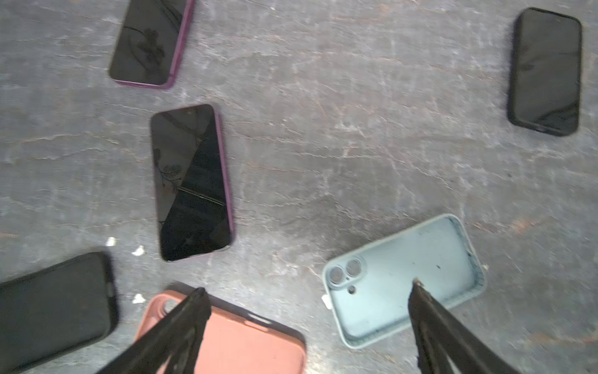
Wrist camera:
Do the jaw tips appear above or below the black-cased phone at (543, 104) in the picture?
below

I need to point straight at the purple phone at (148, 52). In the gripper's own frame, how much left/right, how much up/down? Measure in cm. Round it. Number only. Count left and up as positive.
[18, 10]

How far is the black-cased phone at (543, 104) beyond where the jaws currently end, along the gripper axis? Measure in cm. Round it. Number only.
19

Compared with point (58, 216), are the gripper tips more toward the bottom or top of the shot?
bottom

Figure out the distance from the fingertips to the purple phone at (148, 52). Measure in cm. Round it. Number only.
30

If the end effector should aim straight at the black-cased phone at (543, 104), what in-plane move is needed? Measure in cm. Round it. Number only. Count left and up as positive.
[-28, 5]

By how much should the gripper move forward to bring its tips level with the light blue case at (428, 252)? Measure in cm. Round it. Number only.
10

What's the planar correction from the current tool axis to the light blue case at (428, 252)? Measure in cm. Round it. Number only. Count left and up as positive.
[-13, -7]

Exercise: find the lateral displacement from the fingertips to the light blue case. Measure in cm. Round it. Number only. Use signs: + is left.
-13

